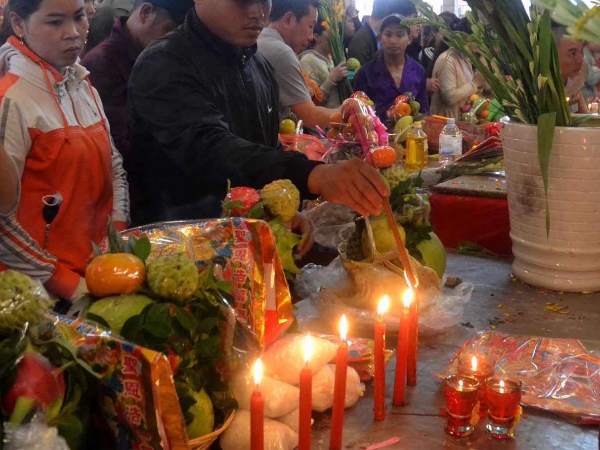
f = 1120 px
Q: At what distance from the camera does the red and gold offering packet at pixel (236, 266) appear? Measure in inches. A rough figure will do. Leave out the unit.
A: 64
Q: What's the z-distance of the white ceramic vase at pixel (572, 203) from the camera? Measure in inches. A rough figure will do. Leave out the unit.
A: 83
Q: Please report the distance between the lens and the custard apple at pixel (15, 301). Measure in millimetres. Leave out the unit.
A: 1432
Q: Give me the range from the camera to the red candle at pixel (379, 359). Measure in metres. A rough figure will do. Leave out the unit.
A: 1.63
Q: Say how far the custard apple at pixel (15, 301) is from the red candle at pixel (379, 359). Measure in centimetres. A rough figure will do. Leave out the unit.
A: 55
